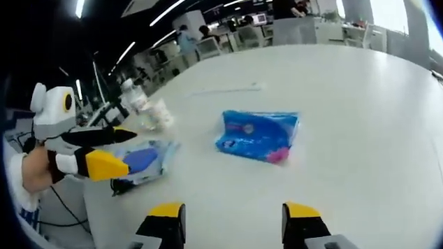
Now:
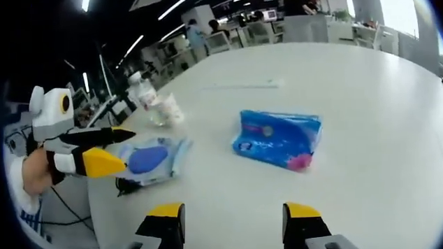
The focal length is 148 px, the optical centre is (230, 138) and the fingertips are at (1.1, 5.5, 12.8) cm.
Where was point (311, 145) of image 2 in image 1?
[289, 139]
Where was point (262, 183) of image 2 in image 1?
[243, 177]
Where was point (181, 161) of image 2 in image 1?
[170, 161]
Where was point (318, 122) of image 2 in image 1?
[295, 117]
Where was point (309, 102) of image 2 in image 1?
[293, 101]
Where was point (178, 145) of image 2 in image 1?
[167, 146]
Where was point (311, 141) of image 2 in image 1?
[289, 135]
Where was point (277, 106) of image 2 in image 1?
[261, 106]
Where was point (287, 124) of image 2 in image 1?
[267, 121]
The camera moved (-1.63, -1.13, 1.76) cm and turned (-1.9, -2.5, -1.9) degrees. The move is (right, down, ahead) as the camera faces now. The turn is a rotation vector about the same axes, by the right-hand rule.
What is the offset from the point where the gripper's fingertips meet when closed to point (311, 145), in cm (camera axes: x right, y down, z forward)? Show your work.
Match in image 1: (289, 139)
Lens distortion: too large to triangulate
Estimated depth ~ 18.3 cm
Right of the camera ~ 11.1 cm
Down from the camera ~ 1.0 cm
Offset = (right, down, depth) - fingertips = (11.1, 1.0, 18.3) - (1.1, 5.5, 12.8) = (10.0, -4.5, 5.5) cm
Would closing now pinch that exact spot? no
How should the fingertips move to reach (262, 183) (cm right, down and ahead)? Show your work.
Match in image 1: (243, 177)
Lens distortion: small
Corrected for the turn = (243, 177) rotated by (1.9, 2.5, 1.9) degrees = (248, 172)
Disparity in x = 248 - 262 = -14 px
Pixels from centre = 248 - 230 = 18 px
Depth = (focal length * move right - pixels from centre * move ahead) / disparity = (148 * (-1.63) - 18 * 1.76) / (-14) = (-241.24 - 31.68) / (-14) = -272.92 / (-14) = 19.5 cm
Right of the camera ~ 4.4 cm
Down from the camera ~ 6.2 cm
Offset = (right, down, depth) - fingertips = (4.4, 6.2, 19.5) - (1.1, 5.5, 12.8) = (3.3, 0.7, 6.7) cm
Would closing now pinch that exact spot? no
